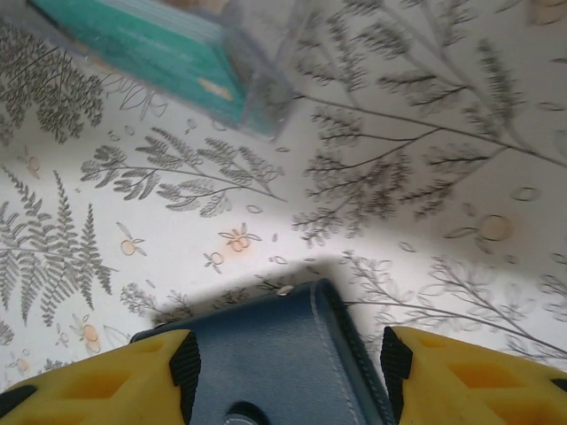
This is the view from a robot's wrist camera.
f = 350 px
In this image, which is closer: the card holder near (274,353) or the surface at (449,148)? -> The surface at (449,148)
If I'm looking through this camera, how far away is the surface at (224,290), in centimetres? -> ~15.7 centimetres
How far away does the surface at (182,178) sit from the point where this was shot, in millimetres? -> ~152 millimetres
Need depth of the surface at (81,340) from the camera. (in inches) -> ~8.0 inches
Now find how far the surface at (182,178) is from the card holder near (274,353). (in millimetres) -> ~83 millimetres
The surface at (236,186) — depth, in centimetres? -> ~14.3 centimetres
